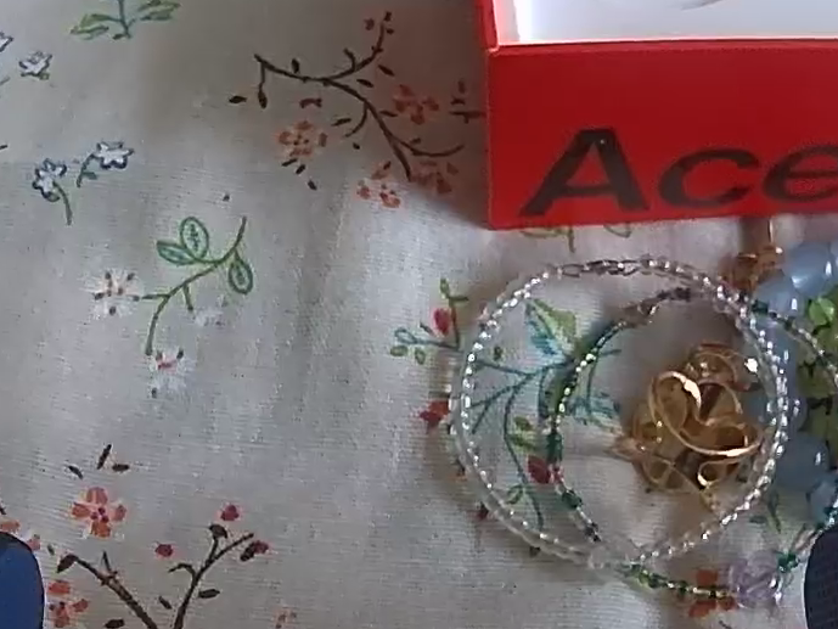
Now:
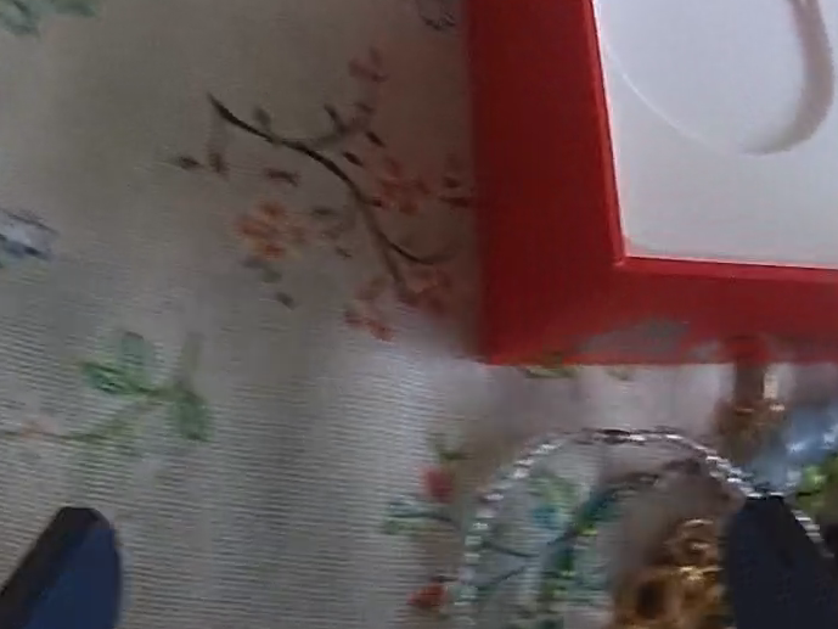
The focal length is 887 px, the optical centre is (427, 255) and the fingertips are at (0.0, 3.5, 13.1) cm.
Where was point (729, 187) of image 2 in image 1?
[645, 23]
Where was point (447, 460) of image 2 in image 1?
[453, 301]
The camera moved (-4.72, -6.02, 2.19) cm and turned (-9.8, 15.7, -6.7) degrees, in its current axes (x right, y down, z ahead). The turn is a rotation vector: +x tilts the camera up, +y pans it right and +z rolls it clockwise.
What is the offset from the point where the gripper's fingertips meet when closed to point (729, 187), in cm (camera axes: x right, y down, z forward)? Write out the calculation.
Match in image 1: (645, 23)
Lens distortion: small
Corrected for the turn = (645, 23) rotated by (9.8, -15.7, 6.7) degrees = (438, -124)
Parallax in y = -124 - 187 = -311 px
Pixels from centre = -124 - 255 = -379 px
Depth = (focal length · move down - pixels from centre · move ahead) / parallax = (887 · (-6.02) - (-379) · 2.19) / (-311) = (-5339.74 - (-830.01)) / (-311) = -4509.73 / (-311) = 14.5 cm
Right of the camera ≈ 5.1 cm
Down from the camera ≈ -1.2 cm
From the fingertips = (right, down, depth) - fingertips = (5.1, -1.2, 14.5) - (0.0, 3.5, 13.1) = (5.1, -4.7, 1.4) cm
Between the fingers? no
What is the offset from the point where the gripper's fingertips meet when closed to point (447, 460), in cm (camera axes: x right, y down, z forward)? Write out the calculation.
Match in image 1: (453, 301)
Lens distortion: small
Corrected for the turn = (453, 301) rotated by (9.8, -15.7, 6.7) degrees = (208, 135)
Parallax in y = 135 - 460 = -325 px
Pixels from centre = 135 - 255 = -120 px
Depth = (focal length · move down - pixels from centre · move ahead) / parallax = (887 · (-6.02) - (-120) · 2.19) / (-325) = (-5339.74 - (-262.8)) / (-325) = -5076.94 / (-325) = 15.6 cm
Right of the camera = (x - centre x) · depth / focal length = (447 - 427) · 15.6 / 887 = 0.4 cm
Down from the camera = (y - centre y) · depth / focal length = (460 - 255) · 15.6 / 887 = 3.6 cm
From the fingertips = (right, down, depth) - fingertips = (0.4, 3.6, 15.6) - (0.0, 3.5, 13.1) = (0.4, 0.1, 2.5) cm
Between the fingers? no
